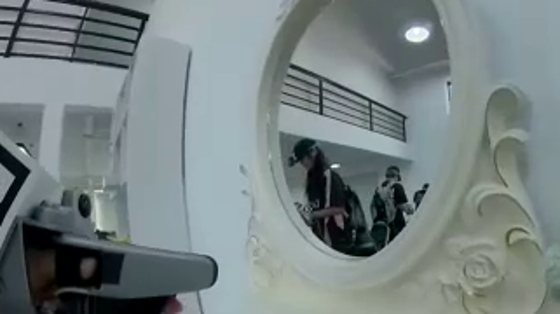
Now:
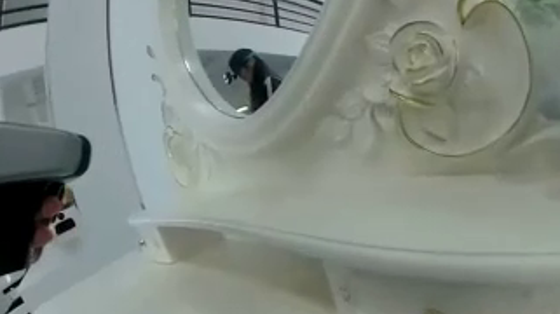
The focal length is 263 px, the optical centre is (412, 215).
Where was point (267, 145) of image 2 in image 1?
[357, 289]
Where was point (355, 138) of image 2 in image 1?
[428, 300]
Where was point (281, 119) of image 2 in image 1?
[374, 277]
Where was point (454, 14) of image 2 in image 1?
[503, 240]
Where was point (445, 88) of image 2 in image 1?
[494, 287]
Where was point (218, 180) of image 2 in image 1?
[300, 295]
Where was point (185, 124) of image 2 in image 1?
[275, 245]
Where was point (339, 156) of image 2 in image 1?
[413, 308]
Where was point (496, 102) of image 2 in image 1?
[525, 298]
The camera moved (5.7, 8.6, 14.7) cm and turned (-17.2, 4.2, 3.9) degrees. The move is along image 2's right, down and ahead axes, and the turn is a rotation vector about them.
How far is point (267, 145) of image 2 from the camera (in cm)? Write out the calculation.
Same point in image 1: (357, 289)
Lens distortion: too large to triangulate
Depth by eye ≈ 30.8 cm
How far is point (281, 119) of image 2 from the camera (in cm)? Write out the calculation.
Same point in image 1: (374, 277)
Lens distortion: too large to triangulate
Depth by eye ≈ 27.8 cm
